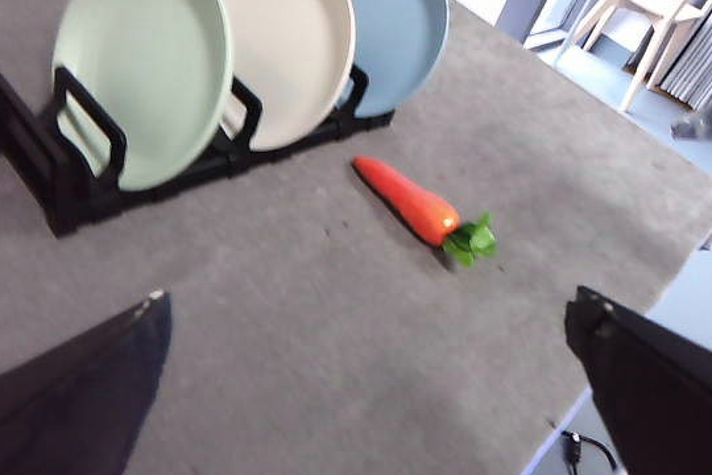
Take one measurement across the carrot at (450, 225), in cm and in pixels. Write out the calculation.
True size ≈ 14.1 cm
Edge pixels: (371, 187), (495, 247)
Size in pixels = √((495 - 371)² + (247 - 187)²) = 138 px
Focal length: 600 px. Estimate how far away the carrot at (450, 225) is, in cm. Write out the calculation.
Distance = focal length · true size / size in pixels = 600 · 14.1 / 138 = 61.3 cm
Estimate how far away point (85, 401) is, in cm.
9.8
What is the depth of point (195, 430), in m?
0.393
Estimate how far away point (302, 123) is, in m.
0.565
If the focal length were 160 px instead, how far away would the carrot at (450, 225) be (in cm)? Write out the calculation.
Distance = focal length · true size / size in pixels = 160 · 14.1 / 138 = 16.3 cm
